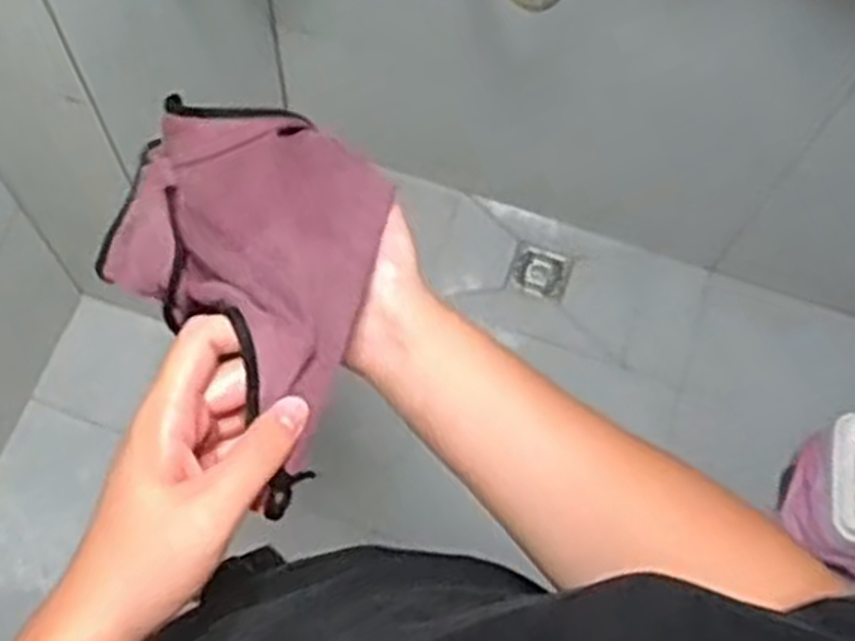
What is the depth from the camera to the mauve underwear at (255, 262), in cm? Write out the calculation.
Opposite edges: (363, 159), (250, 421)
Real size parallel to the image plane ≈ 16.2 cm
Size in the image = sqrt((363 - 250)^2 + (421 - 159)^2) = 285 px
Focal length ≈ 1040 px
Depth = focal length * real size / size in the image = 1040 * 16.2 / 285 = 59.1 cm
